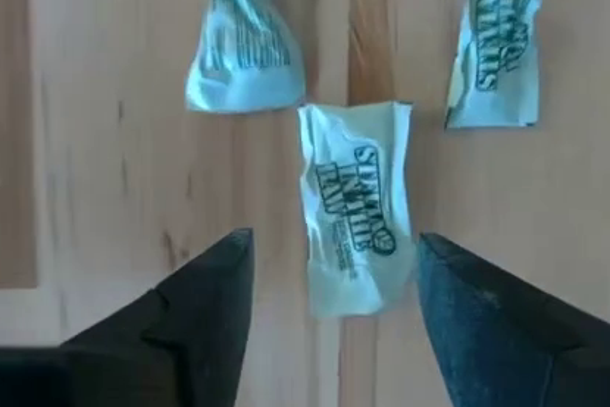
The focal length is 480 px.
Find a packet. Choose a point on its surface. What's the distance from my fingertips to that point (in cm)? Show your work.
Where the fingertips would meet: at (343, 258), depth ≈ 11.0 cm
Packet: at (362, 250), depth ≈ 13.6 cm
Ahead = object depth - fingertip depth = 13.6 - 11.0 = 2.6 cm
Right of the fingertips ≈ 0.8 cm
Down from the fingertips ≈ 0.3 cm
Straight-line distance = √(ahead² + right² + down²) = √(2.6² + 0.8² + 0.3²) = 2.7 cm
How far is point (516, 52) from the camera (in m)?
0.139
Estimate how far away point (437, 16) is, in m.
0.142
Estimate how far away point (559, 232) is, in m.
0.152
